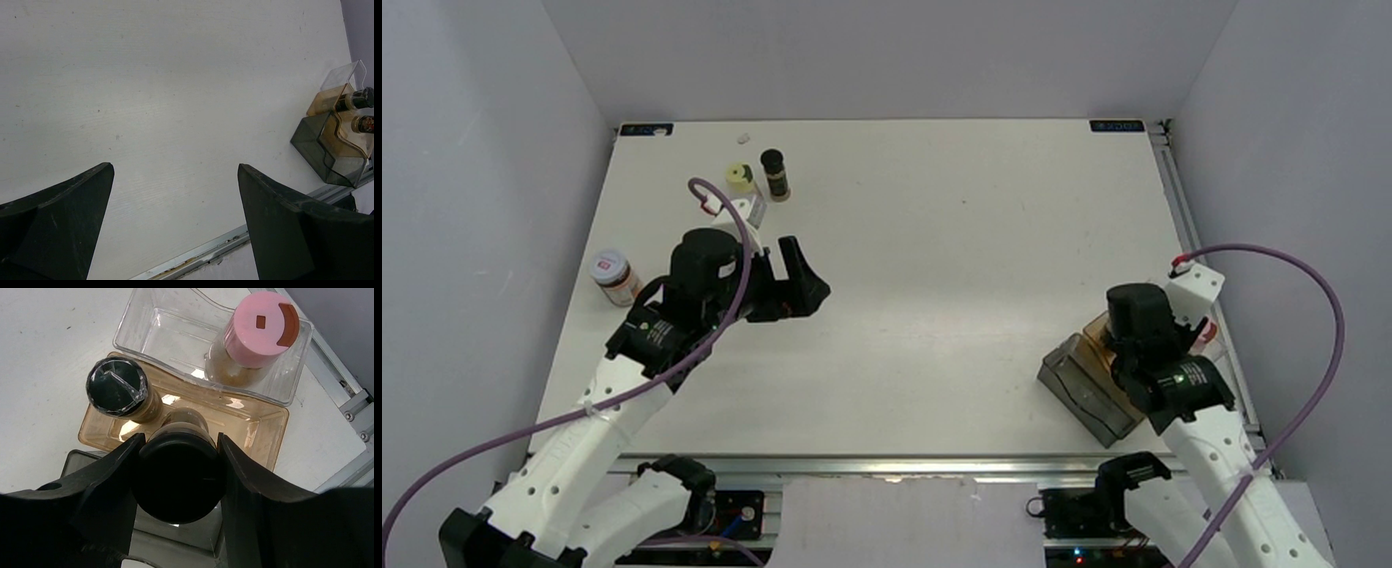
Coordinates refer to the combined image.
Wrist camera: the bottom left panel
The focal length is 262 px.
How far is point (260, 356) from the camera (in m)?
0.177
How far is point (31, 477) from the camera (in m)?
0.266
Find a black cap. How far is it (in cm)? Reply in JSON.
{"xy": [175, 478], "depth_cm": 11.5}
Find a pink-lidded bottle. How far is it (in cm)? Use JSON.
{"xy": [262, 326], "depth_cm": 17.6}
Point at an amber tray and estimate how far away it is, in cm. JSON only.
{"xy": [259, 428], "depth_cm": 27.5}
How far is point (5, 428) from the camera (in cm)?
27.0
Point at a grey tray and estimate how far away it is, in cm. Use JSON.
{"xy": [179, 539], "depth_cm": 26.6}
